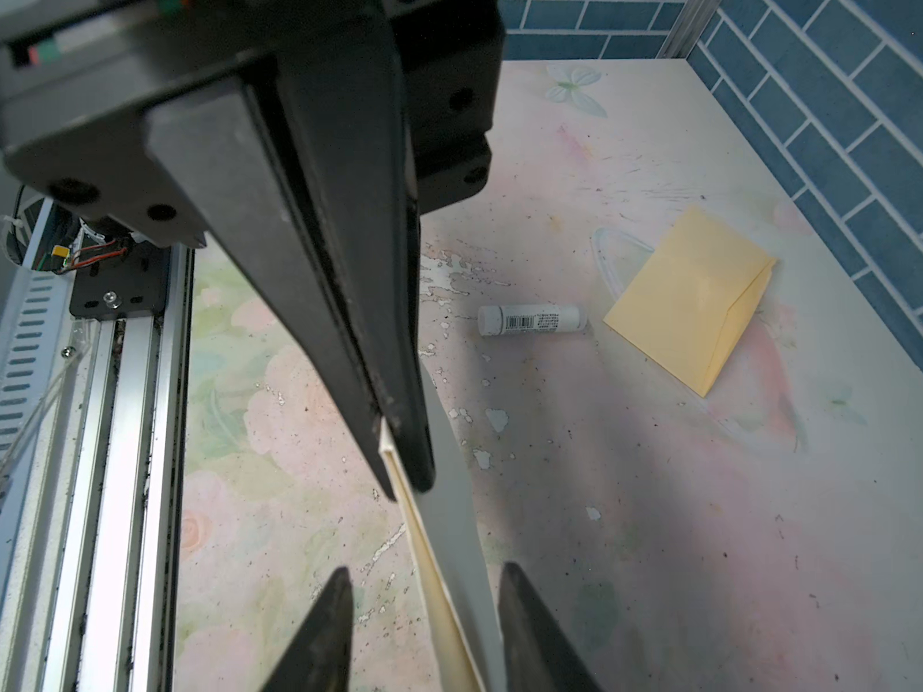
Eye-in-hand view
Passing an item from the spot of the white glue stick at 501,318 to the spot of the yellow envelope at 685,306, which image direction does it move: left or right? Right
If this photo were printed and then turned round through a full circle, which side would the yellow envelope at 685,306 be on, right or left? Right
